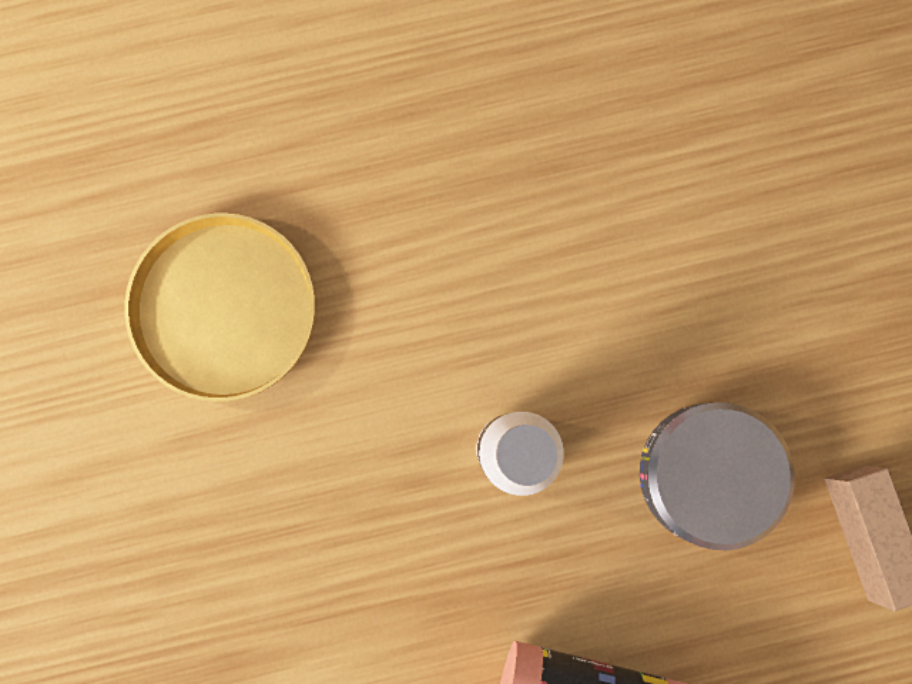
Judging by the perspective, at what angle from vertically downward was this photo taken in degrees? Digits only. 5
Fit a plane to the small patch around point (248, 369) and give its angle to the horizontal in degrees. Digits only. 0
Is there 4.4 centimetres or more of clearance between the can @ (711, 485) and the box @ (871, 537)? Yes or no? No.
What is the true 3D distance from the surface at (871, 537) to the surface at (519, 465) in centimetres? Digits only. 22.4
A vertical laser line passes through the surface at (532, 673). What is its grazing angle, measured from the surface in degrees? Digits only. 45
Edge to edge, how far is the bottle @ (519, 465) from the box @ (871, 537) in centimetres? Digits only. 16.8
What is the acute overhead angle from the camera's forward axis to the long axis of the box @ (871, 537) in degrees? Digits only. 22
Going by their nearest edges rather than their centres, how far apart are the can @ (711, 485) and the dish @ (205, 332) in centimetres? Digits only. 21.2
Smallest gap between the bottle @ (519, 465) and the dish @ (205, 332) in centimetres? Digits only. 11.7
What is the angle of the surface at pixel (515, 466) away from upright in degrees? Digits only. 90
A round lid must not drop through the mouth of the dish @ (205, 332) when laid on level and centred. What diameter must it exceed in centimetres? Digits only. 10.9
